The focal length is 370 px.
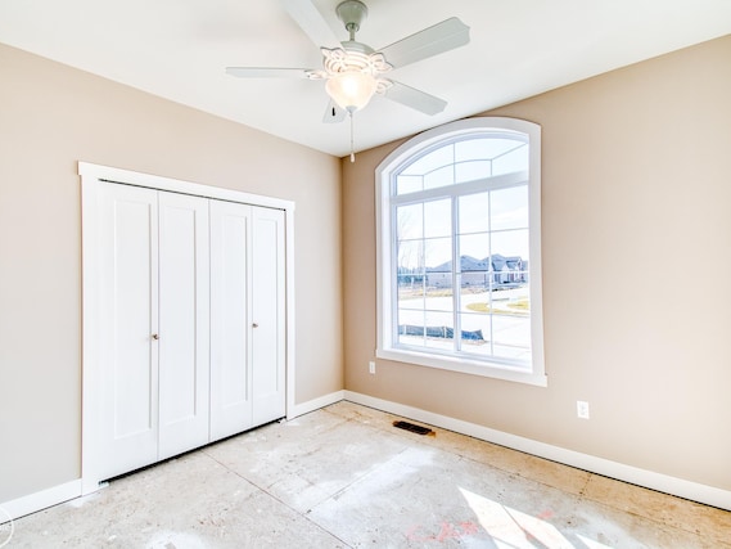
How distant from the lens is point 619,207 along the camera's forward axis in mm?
2330

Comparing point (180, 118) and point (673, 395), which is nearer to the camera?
point (673, 395)

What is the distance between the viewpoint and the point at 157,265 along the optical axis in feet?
8.98

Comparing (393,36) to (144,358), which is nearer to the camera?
(393,36)

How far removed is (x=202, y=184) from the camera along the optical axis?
2987 millimetres

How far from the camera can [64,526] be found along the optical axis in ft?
6.84

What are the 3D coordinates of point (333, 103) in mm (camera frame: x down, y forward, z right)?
(-971, 2120, -178)

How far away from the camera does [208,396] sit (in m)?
3.00

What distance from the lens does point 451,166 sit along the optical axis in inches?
131

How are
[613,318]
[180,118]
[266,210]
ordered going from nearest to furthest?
[613,318], [180,118], [266,210]

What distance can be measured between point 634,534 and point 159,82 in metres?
3.87

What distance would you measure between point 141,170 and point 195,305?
1037mm

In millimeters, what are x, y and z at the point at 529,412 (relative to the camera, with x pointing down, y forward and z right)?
(1029, 2724, 1236)

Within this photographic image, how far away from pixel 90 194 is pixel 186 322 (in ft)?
3.46

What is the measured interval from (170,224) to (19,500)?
183 cm

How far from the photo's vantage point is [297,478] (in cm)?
247

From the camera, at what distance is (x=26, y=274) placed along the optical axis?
7.35 feet

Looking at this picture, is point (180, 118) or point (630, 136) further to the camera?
point (180, 118)

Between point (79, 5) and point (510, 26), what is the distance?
2.16 meters

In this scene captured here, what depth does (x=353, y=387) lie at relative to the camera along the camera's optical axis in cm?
400

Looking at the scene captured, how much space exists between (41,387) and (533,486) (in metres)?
3.03

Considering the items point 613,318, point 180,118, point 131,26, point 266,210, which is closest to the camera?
point 131,26

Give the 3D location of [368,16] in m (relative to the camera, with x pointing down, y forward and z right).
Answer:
(-1.29, 1.85, 0.02)
